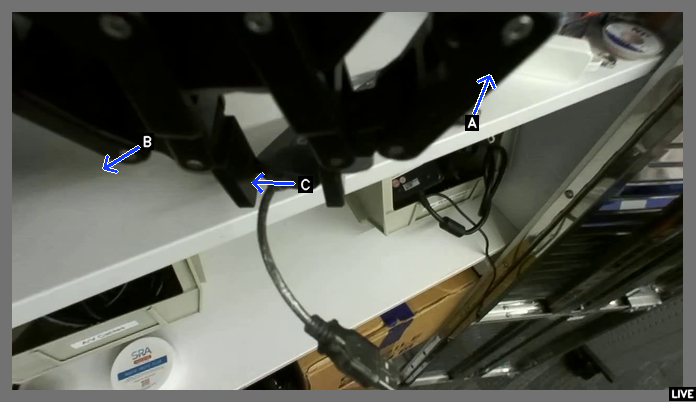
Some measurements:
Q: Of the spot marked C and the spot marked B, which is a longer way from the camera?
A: The spot marked B
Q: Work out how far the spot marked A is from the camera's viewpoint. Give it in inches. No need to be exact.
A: 3 inches
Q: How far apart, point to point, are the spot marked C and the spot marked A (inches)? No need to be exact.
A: 4 inches
